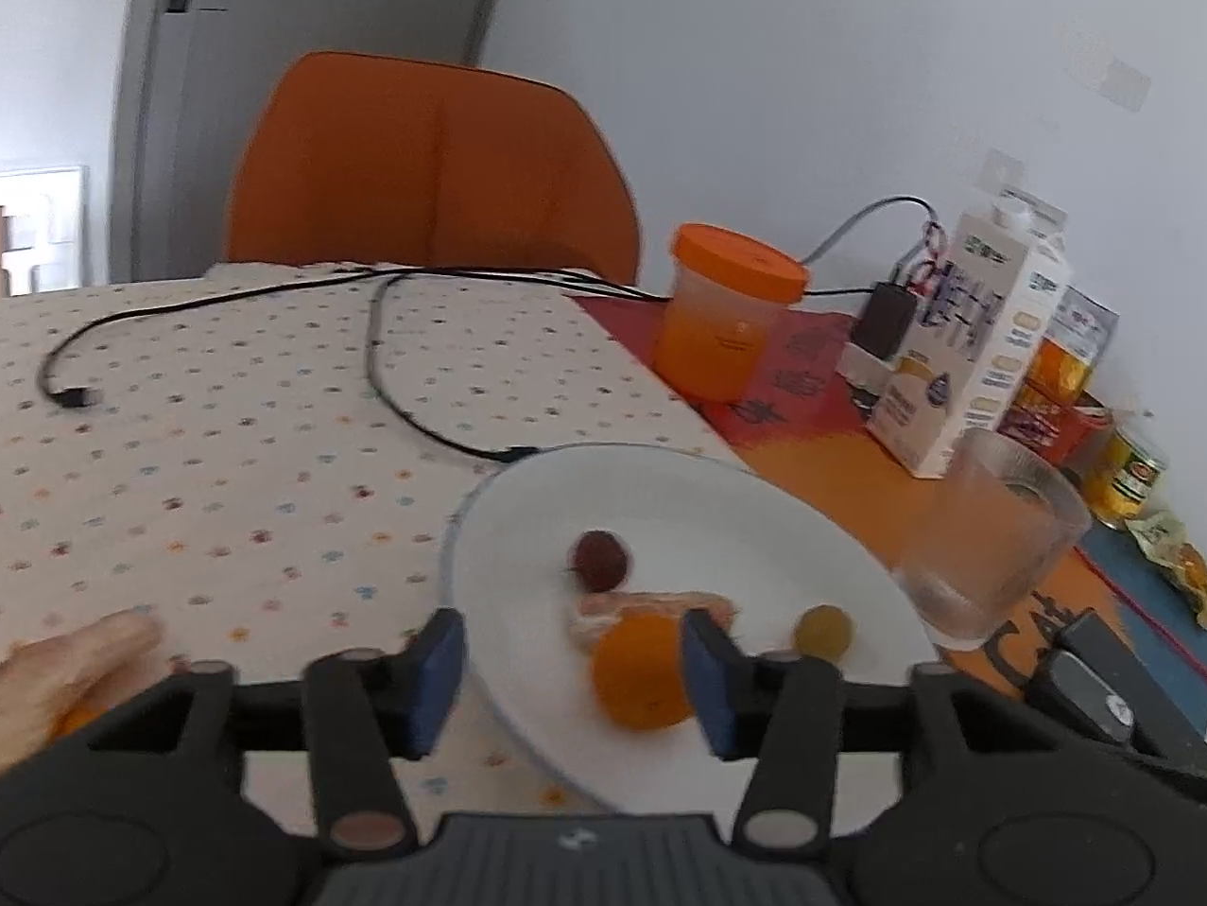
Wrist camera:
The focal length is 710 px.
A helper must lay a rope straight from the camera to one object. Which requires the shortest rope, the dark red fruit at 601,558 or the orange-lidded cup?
the dark red fruit
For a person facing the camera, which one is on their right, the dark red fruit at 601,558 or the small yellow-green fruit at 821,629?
the dark red fruit
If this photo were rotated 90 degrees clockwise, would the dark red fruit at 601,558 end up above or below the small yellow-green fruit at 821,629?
above
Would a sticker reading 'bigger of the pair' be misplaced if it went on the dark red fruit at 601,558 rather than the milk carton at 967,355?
yes
